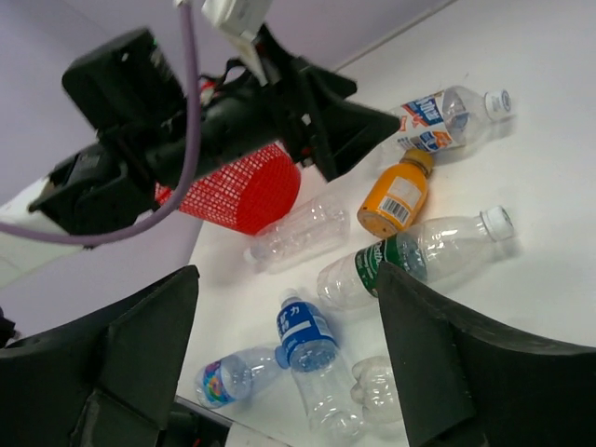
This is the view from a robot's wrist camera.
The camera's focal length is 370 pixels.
1. If a scanner read this picture from top to bottom, which of the orange-filled bottle near column 392, row 205 or the colourful blue label near column 216, row 393 would get scanned first?
The orange-filled bottle
2. Should a gripper that must stay clear of the orange-filled bottle near column 392, row 205 avoid moving right from the colourful blue label near column 216, row 393, as seen by the camera?
Yes
3. To make the colourful blue label near column 216, row 393's bounding box enclose the orange-filled bottle near column 392, row 205 as well, do you extend it on the right or left side?
Right
4. Suppose a robot must pull the green label near column 400, row 250, not push it, so it lines up with the image centre. Which side of the green label near column 400, row 250 should the gripper hold, right or left?
Left
5. Is it true that the green label near column 400, row 250 is anywhere but the left half of the image?
Yes
